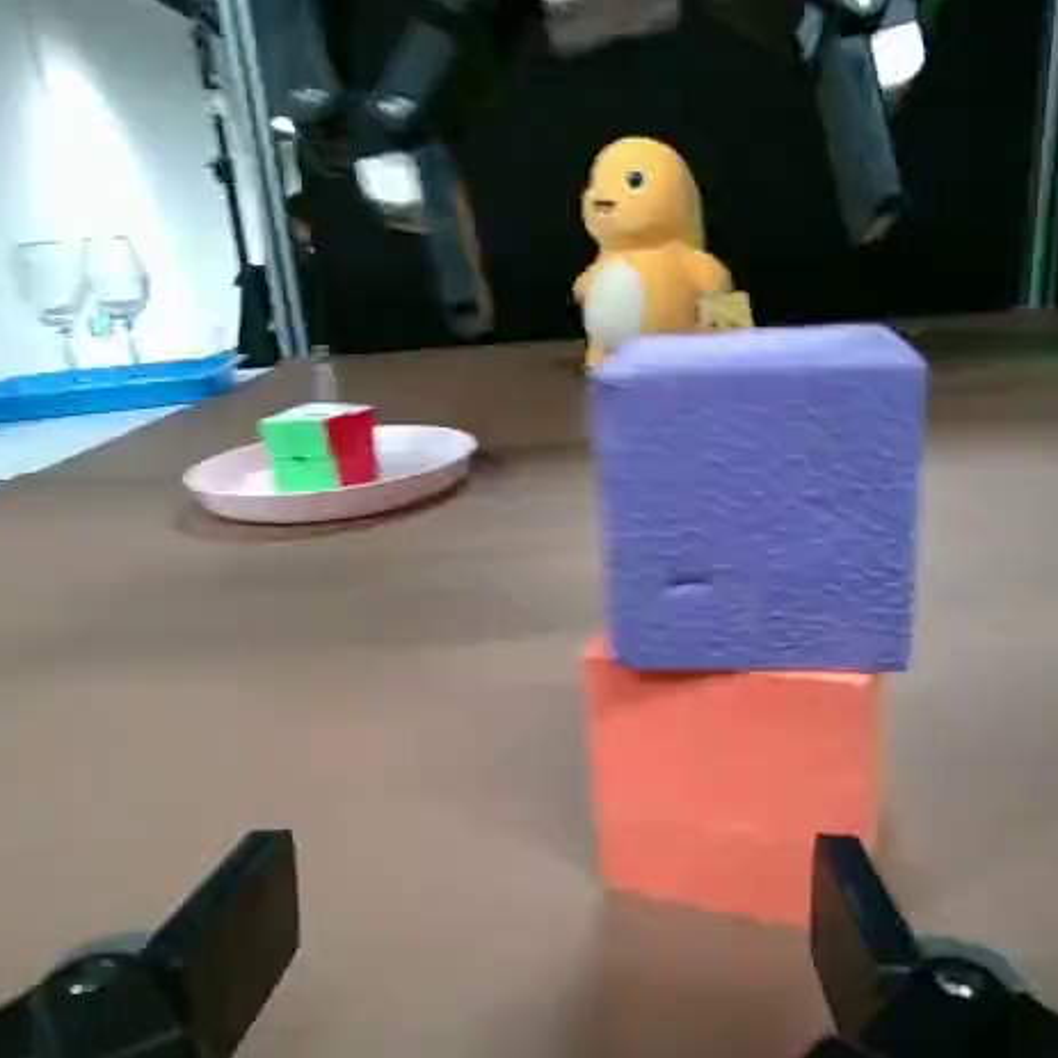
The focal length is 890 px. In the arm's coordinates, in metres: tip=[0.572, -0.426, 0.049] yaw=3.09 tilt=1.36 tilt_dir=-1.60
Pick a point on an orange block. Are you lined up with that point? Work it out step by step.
Orange block: at (732, 775)
Where the gripper would land if it went straight down: (584, 1048)
Error right in the picture ≈ 0.033 m
Error up in the picture ≈ 0.035 m
Picture right, in the arm's axes = (cos(yaw), sin(yaw)) = (cos(3.09), sin(3.09)) = (-0.999, 0.052)
Picture up, in the arm's axes = (-sin(yaw), cos(yaw)) = (-0.052, -0.999)
Move = error right × picture right + error up × picture up = 0.033 × (-0.999, 0.052) + 0.035 × (-0.052, -0.999) = (-0.035, -0.033) m
Target = tip + move = (0.572, -0.426) + (-0.035, -0.033) = (0.537, -0.459) m
Length of the move = √((-0.035)² + (-0.033)²) = 0.048 m
Lined up (within 0.02 m)? 0.048 ≥ 0.02, so no
